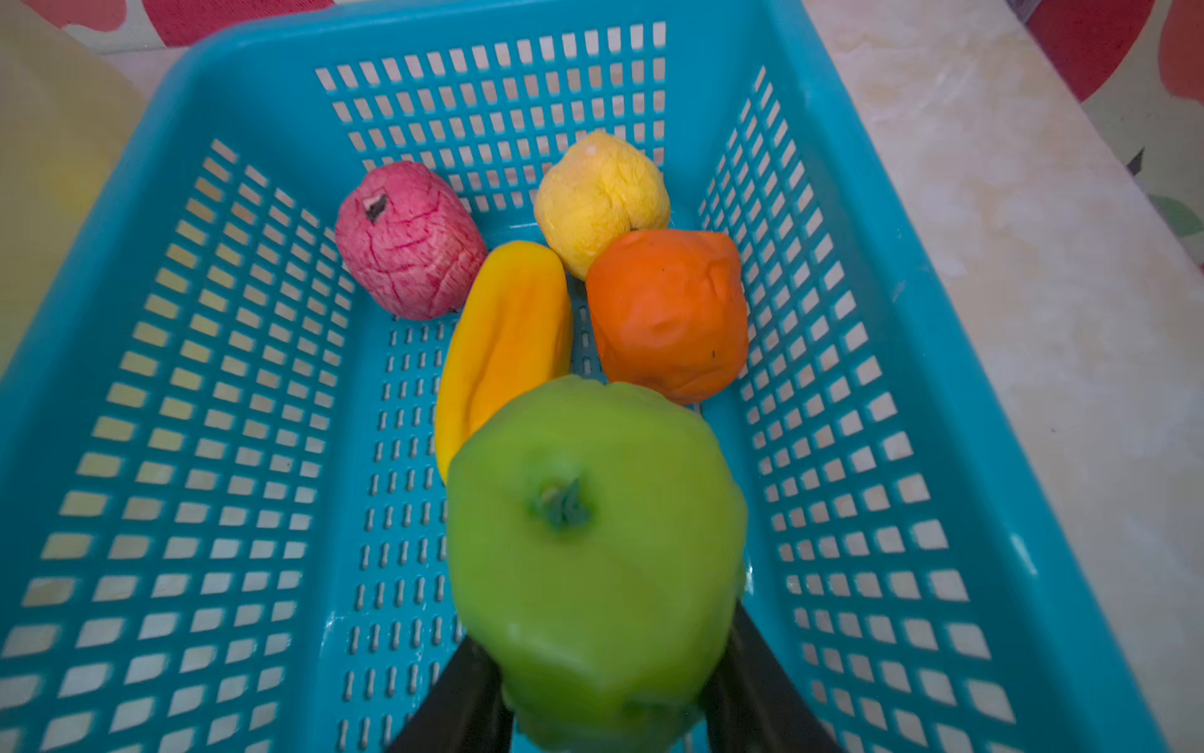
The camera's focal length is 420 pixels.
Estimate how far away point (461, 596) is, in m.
0.073
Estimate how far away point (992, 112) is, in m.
0.283
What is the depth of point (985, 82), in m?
0.296
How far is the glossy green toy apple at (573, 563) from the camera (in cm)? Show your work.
True size ≈ 5.2 cm
Edges: (449, 557), (742, 572)
Apparent size = √((742 − 449)² + (572 − 557)²) = 293 px
Distance = focal length × true size / apparent size = 420 × 5.2 / 293 = 7.5 cm
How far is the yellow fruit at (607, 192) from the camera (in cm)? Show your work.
True size ≈ 6.1 cm
Edges: (544, 233), (653, 164)
Apparent size = √((653 − 544)² + (233 − 164)²) = 129 px
Distance = focal length × true size / apparent size = 420 × 6.1 / 129 = 19.9 cm
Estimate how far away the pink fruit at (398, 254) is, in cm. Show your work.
True size ≈ 6.0 cm
Edges: (365, 287), (458, 199)
Apparent size = √((458 − 365)² + (287 − 199)²) = 128 px
Distance = focal length × true size / apparent size = 420 × 6.0 / 128 = 19.7 cm
